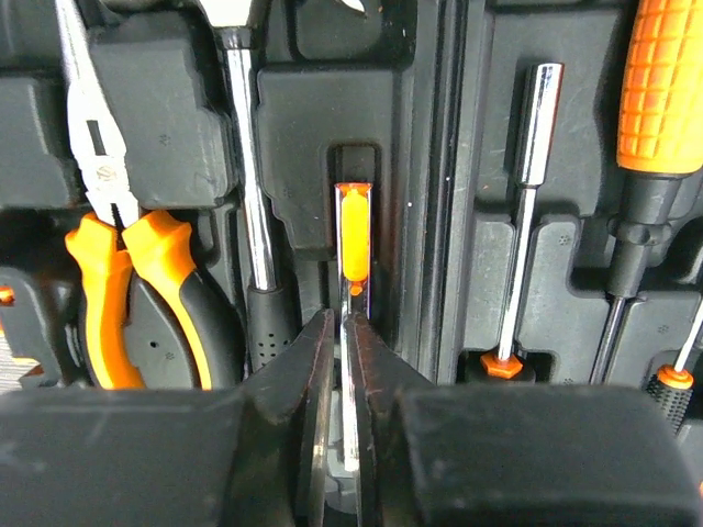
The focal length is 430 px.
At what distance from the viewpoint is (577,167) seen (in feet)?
0.44

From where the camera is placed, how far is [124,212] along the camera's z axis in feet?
0.46

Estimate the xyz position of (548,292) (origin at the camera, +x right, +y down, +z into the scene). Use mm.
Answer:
(68, 8, 143)

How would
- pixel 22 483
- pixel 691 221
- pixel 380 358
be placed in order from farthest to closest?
pixel 691 221 → pixel 380 358 → pixel 22 483

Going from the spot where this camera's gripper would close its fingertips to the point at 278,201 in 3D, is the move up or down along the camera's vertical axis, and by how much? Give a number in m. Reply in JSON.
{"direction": "up", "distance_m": 0.038}

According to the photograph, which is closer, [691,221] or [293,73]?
[293,73]

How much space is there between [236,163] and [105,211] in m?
0.05

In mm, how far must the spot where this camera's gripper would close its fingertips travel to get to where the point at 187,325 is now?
54

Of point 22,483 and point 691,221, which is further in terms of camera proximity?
point 691,221

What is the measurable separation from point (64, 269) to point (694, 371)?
0.23 meters

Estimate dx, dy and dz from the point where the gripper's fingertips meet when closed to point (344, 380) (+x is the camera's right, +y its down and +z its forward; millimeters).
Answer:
(2, 24, 11)

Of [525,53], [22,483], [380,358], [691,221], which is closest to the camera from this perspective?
[22,483]

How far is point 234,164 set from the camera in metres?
0.13

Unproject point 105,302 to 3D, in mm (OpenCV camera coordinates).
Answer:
(-85, 12, 152)

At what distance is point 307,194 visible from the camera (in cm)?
13.0

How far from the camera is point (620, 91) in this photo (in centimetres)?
12.5

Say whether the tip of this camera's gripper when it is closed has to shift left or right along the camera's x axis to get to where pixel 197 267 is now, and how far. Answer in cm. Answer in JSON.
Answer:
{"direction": "left", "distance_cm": 5.2}

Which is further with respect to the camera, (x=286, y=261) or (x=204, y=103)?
(x=286, y=261)

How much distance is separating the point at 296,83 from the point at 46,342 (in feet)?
0.41

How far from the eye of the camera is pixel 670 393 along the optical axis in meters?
0.16

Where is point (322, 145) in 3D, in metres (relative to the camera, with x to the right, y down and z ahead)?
(-0.007, -0.035, 0.123)

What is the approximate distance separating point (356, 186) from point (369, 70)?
0.03 metres

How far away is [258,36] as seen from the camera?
12.3cm

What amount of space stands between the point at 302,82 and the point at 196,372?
0.385 ft

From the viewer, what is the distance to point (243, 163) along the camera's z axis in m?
0.13

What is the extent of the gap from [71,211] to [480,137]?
143mm

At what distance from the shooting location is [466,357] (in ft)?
0.54
